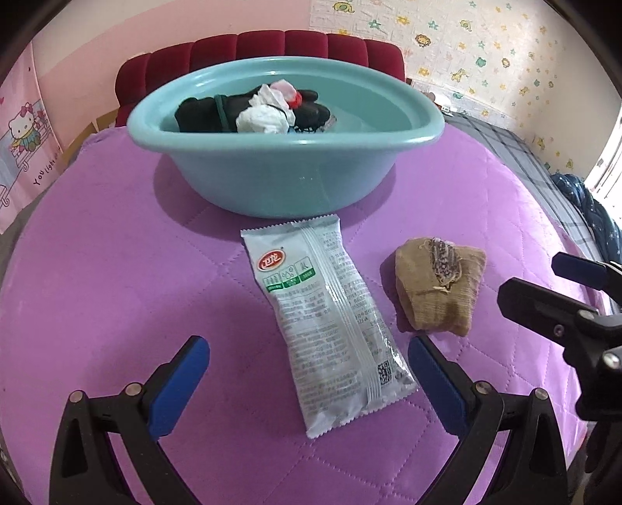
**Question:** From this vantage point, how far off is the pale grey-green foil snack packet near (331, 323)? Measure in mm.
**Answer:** 123 millimeters.

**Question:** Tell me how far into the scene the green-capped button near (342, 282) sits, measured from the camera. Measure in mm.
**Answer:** Not found.

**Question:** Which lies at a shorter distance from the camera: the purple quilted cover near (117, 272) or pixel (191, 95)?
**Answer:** The purple quilted cover near (117, 272).

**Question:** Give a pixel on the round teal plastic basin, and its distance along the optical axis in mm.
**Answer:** (272, 182), 117 millimeters

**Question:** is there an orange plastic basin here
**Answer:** No.

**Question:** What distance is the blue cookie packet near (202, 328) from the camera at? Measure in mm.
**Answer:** Blue cookie packet not visible.

